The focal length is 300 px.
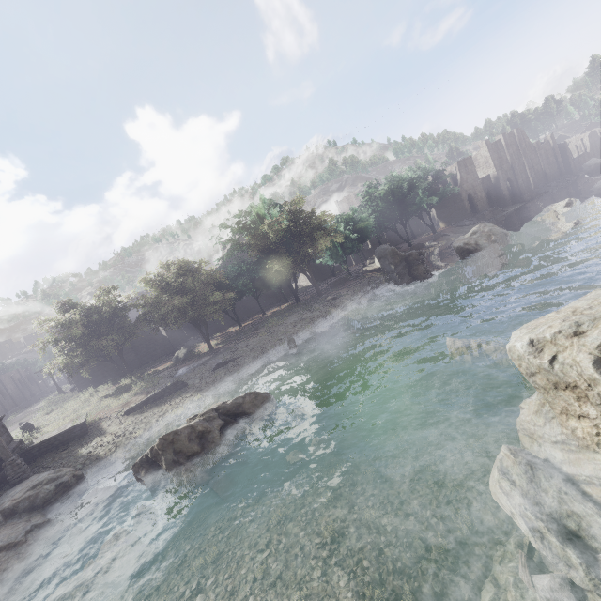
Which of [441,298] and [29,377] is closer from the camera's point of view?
[441,298]

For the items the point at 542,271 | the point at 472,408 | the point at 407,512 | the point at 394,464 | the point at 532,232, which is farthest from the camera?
the point at 532,232

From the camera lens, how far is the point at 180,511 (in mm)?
10695

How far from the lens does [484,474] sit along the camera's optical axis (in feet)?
25.0

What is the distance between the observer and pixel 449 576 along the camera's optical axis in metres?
6.02

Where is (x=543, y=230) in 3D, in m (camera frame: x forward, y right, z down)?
(31.56, 25.50, -7.35)

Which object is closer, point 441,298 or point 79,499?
point 79,499

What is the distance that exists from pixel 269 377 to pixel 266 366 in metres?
1.46

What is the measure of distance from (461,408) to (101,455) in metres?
16.9

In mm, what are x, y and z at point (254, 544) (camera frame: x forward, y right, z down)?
(7836, -1212, 6354)

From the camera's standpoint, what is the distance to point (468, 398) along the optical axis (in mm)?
10570

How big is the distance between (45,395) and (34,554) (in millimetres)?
77429

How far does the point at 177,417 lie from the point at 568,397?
17594 millimetres

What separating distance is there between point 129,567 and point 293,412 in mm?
7052

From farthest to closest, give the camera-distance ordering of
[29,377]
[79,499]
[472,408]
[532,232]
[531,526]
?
[29,377]
[532,232]
[79,499]
[472,408]
[531,526]

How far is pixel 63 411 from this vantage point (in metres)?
25.6

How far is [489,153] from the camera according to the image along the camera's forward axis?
5494cm

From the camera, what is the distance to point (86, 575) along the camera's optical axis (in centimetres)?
891

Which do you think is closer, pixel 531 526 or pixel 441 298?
pixel 531 526

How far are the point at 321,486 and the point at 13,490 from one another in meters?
13.8

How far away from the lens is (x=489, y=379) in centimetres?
1082

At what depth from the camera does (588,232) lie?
2467cm

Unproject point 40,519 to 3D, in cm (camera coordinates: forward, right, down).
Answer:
(1116, -965, 815)
